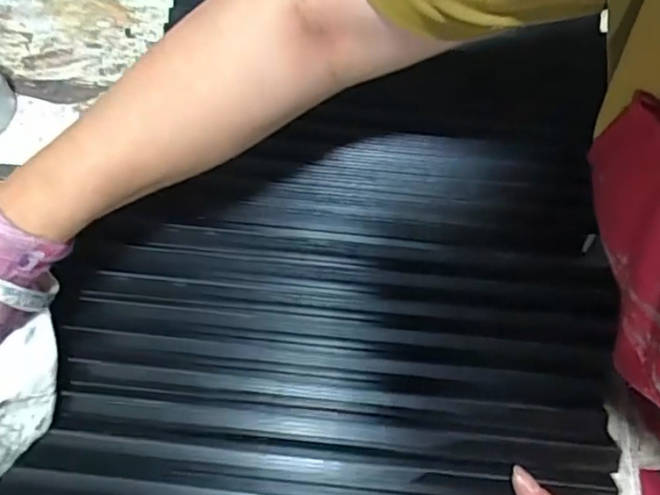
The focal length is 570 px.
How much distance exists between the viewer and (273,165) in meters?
0.427

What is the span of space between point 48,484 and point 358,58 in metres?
0.284

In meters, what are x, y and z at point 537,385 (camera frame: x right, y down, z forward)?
(0.126, 0.083, 0.341)

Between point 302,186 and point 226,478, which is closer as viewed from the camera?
point 226,478

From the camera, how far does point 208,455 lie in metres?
0.337

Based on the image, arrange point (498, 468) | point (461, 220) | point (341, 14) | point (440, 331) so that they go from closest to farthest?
point (341, 14)
point (498, 468)
point (440, 331)
point (461, 220)

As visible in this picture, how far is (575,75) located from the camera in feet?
1.384

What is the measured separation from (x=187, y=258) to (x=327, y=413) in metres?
0.136

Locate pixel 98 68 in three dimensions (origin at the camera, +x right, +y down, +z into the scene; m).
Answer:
(-0.214, -0.168, 0.545)

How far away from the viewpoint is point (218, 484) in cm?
33.0

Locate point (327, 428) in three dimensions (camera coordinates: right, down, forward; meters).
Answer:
(0.000, 0.105, 0.340)

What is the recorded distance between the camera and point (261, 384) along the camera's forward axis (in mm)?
353

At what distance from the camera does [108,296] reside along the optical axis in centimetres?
37.7

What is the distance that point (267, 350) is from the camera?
1.190 feet

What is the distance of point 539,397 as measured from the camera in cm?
33.8

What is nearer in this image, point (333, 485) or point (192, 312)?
point (333, 485)

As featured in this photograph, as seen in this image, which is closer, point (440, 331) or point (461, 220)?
point (440, 331)

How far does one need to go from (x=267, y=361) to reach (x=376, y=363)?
0.219 feet

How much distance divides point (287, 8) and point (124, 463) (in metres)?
0.261

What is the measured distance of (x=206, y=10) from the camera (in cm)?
29.6

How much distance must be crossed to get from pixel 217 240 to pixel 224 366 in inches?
3.37

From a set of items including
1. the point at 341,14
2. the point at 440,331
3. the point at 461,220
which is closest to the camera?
the point at 341,14

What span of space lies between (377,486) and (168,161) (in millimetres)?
213
